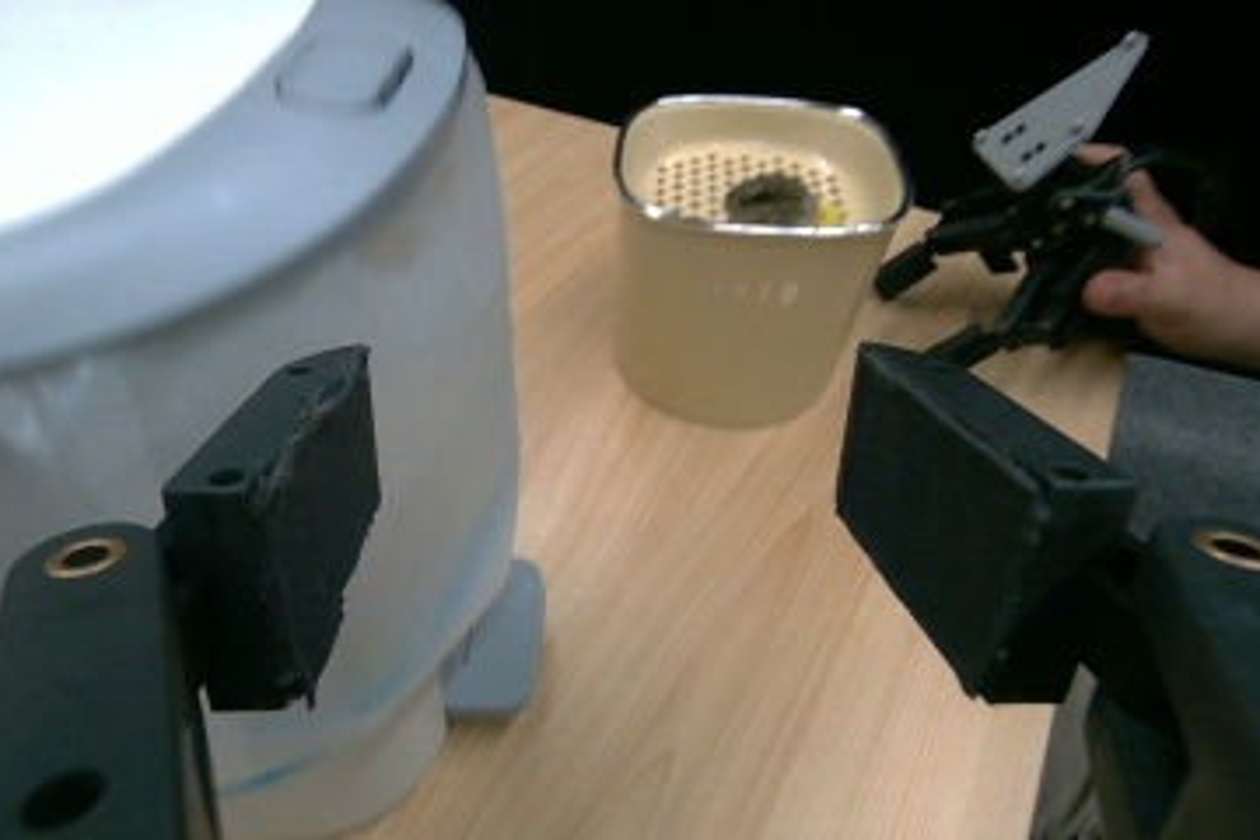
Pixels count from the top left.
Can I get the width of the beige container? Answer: roughly 12.3 centimeters
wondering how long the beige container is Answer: roughly 18.5 centimeters
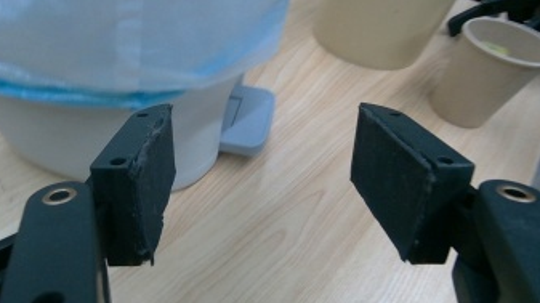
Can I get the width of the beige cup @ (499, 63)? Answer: roughly 6.7 centimeters
